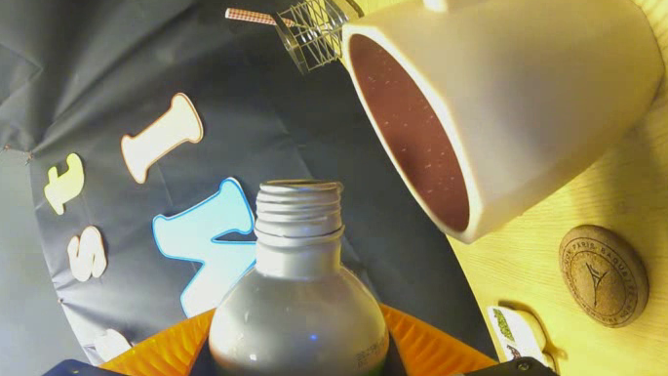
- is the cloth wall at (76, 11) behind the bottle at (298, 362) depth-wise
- Yes.
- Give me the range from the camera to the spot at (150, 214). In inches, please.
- Approx. 27.9 inches.
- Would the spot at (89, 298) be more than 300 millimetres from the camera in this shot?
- Yes.
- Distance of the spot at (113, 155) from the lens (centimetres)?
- Approx. 76.3 centimetres.
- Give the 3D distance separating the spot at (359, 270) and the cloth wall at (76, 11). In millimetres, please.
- Approx. 1021 millimetres.
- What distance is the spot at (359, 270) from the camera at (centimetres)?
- Approx. 58.5 centimetres.
